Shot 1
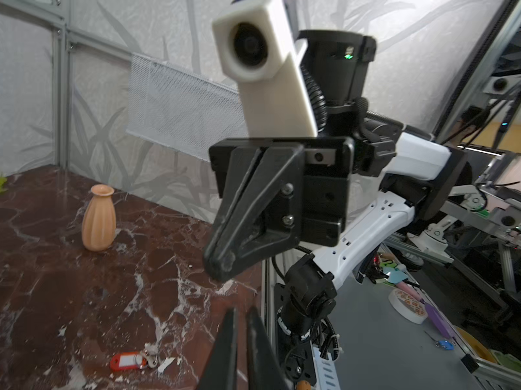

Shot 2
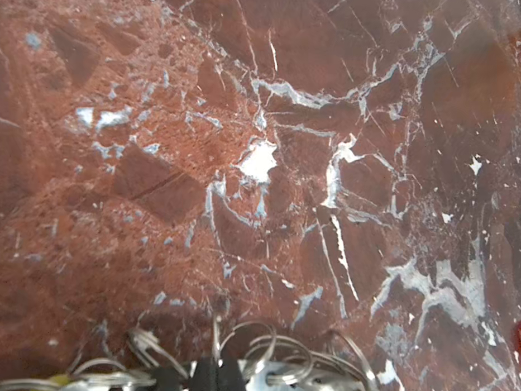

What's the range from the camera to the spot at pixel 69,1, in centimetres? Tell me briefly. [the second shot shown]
12.9 cm from the camera.
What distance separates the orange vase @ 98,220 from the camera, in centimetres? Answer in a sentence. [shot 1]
It's about 40.5 cm away.
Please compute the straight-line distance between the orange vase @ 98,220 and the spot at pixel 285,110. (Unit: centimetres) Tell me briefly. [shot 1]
About 43.6 cm.
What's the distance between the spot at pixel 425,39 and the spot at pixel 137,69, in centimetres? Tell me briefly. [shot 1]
Just about 70.4 cm.
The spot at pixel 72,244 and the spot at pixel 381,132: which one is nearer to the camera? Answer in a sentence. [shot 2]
The spot at pixel 72,244 is closer to the camera.
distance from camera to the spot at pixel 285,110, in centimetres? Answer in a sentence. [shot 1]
The spot at pixel 285,110 sits about 14.3 cm away.
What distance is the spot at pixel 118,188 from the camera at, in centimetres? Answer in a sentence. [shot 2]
I'd estimate 12.5 cm.
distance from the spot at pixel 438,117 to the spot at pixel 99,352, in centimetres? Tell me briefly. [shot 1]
~86.9 cm
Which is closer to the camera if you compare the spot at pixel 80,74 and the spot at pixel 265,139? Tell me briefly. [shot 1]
The spot at pixel 265,139.
